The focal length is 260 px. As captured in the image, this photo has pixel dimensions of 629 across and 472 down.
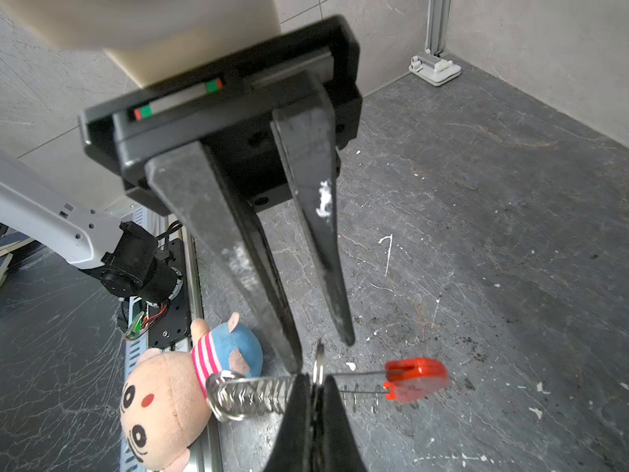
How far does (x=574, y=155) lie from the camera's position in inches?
16.29

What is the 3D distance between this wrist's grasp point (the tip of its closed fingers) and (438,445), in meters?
0.281

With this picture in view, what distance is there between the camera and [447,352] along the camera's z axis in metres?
0.323

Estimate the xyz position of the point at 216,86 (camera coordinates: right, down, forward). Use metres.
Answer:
(-0.034, -0.049, 0.092)

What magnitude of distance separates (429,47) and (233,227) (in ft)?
2.656

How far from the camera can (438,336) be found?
1.096 ft

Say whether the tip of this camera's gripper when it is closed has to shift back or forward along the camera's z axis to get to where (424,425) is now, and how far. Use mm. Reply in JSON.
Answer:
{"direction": "forward", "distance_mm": 199}

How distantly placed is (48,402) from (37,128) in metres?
0.469

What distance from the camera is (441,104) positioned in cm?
55.5

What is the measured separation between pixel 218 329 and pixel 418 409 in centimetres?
26.3

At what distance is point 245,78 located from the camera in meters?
0.095

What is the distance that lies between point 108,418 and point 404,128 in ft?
2.268

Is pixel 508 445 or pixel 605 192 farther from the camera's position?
pixel 605 192

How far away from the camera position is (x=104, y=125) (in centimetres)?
9.4

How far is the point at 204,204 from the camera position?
0.087 metres

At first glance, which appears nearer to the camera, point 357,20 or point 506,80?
point 506,80

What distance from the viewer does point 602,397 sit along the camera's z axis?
0.267 metres

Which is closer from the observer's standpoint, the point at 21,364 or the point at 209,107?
the point at 209,107

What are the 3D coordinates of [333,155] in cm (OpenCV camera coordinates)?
(0.6, -2.6, 9.0)

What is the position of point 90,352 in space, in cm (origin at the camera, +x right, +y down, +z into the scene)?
(-38.6, 18.8, 45.9)

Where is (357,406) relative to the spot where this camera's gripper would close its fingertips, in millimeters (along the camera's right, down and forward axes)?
(52, 143, 225)

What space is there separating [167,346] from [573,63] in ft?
2.617

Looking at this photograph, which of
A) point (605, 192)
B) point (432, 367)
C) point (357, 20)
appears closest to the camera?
point (432, 367)

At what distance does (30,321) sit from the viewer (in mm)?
535

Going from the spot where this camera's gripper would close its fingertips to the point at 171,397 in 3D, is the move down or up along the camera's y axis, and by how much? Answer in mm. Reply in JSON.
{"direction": "down", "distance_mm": 119}

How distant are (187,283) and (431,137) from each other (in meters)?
0.528

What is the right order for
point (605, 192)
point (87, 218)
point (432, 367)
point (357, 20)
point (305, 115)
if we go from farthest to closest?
point (357, 20)
point (605, 192)
point (87, 218)
point (432, 367)
point (305, 115)
